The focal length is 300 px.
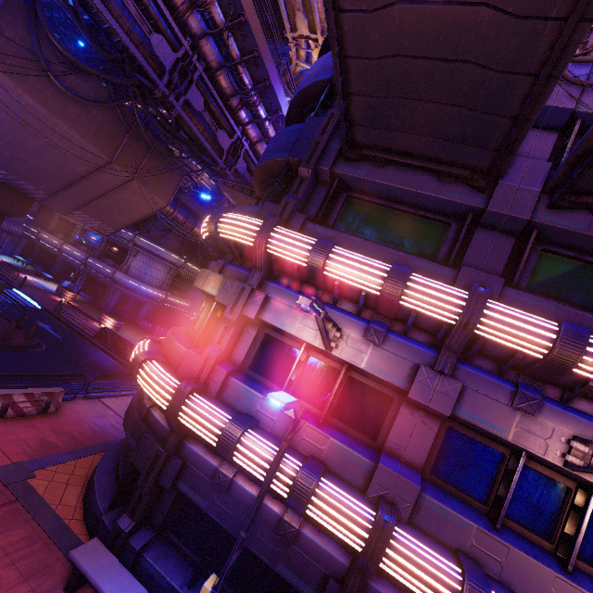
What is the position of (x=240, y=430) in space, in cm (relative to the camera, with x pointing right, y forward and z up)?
(-123, 649, -293)

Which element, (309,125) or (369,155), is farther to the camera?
(309,125)

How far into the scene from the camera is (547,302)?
6.25m

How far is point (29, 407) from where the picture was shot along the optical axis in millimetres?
11008

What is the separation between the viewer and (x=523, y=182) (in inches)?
270

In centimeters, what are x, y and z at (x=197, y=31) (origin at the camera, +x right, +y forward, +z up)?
(-447, 1342, 1202)

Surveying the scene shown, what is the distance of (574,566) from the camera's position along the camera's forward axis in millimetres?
5512

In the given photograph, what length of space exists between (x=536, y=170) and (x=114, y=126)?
17687 millimetres

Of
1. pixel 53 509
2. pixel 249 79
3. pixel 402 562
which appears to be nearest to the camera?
pixel 402 562

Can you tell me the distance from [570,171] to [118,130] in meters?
18.3

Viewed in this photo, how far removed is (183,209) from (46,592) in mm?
21968

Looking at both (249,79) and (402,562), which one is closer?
(402,562)

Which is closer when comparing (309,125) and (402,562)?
(402,562)

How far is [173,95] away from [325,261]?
474 inches

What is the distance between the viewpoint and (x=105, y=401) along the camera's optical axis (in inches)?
575

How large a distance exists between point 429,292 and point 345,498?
14.5 feet

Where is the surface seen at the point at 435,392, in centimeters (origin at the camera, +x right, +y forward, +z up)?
(294, 629, -203)

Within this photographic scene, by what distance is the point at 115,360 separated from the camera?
68.6 feet

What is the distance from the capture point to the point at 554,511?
5934mm

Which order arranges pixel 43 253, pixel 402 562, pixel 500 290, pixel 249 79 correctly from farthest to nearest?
1. pixel 43 253
2. pixel 249 79
3. pixel 500 290
4. pixel 402 562

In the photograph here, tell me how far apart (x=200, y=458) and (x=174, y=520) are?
2.12m

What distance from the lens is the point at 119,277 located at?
32250 millimetres

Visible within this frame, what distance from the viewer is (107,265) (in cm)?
3331
